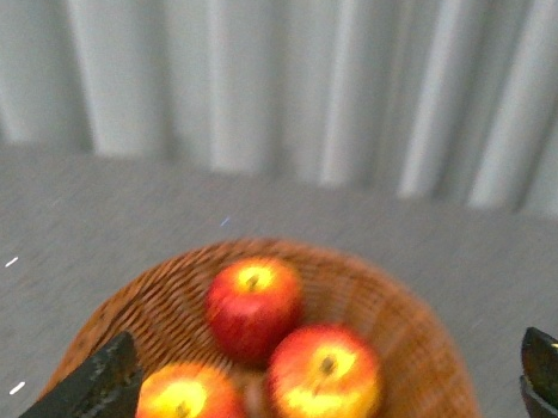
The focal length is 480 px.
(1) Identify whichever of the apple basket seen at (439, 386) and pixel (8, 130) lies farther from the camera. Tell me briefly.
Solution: Pixel (8, 130) sits farther back.
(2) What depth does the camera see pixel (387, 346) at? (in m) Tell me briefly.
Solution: The depth is 0.326 m.
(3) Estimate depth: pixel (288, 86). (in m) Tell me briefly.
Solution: It's 0.594 m away.
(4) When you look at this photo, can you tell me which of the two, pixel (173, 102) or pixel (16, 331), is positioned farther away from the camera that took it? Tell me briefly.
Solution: Pixel (173, 102), it's more distant.
